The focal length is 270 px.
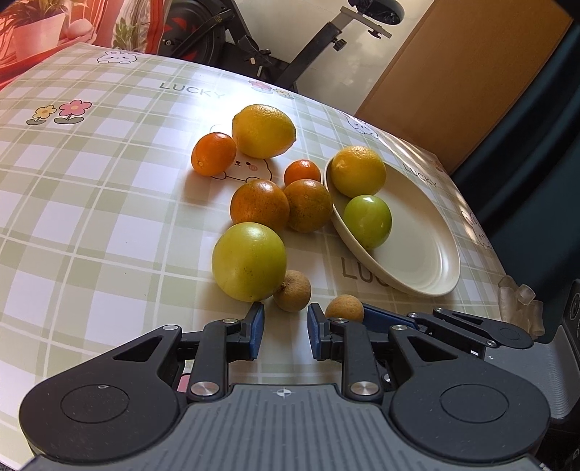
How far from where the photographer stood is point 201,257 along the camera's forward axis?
178mm

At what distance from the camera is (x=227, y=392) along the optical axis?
6.1 centimetres

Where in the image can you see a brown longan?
(291, 291)

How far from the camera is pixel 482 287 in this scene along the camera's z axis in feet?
1.047

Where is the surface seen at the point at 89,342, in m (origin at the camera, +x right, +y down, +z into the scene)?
(-0.108, 0.054, 0.115)

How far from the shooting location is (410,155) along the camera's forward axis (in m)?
0.487

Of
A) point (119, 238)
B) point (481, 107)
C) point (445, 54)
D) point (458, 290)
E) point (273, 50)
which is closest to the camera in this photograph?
point (119, 238)

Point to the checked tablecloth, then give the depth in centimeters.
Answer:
[90, 217], 15.5 centimeters

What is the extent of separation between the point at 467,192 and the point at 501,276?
29.4cm

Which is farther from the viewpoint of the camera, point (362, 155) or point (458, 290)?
point (458, 290)

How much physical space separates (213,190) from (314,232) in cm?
9.4

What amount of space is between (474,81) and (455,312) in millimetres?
609

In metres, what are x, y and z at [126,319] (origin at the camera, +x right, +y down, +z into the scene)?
(-0.091, 0.043, 0.133)

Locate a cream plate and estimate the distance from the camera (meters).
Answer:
(428,261), 0.280 meters

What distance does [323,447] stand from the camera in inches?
1.64

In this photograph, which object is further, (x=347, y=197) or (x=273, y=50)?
(x=273, y=50)

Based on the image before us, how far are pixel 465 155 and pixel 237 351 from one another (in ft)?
2.436

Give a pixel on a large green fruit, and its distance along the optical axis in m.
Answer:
(249, 261), 0.134 m

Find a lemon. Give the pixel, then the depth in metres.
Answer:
[264, 130], 0.229 metres

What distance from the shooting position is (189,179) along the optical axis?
21.2 cm

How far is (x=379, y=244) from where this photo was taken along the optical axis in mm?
228

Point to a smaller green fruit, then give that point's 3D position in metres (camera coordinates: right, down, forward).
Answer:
(367, 221), at (0.069, -0.020, 0.217)

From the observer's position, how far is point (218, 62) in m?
0.943
